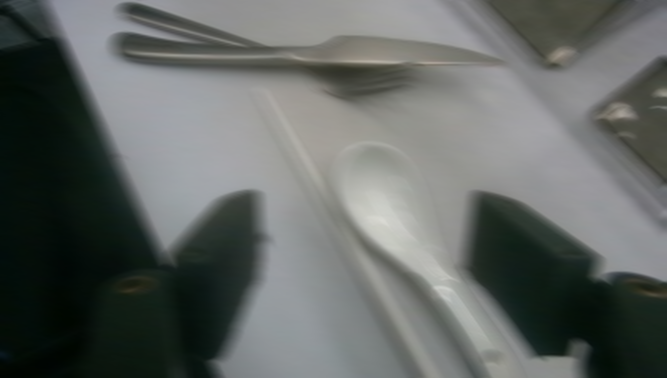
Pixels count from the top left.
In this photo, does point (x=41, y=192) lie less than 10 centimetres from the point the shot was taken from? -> nope
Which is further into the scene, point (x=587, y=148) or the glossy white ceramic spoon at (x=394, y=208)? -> point (x=587, y=148)
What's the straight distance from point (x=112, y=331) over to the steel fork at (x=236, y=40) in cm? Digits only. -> 20.3
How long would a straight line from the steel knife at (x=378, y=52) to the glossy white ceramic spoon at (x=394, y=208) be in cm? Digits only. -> 9.4
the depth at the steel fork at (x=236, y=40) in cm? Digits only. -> 21.6
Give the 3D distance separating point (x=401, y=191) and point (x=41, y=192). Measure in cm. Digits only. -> 21.1
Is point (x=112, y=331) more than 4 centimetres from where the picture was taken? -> yep
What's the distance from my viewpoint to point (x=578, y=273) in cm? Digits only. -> 6.7
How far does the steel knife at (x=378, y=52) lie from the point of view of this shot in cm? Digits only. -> 20.1
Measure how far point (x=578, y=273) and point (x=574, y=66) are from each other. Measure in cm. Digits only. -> 22.4
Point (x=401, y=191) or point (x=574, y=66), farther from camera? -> point (x=574, y=66)
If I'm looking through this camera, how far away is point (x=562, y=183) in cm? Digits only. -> 19.9
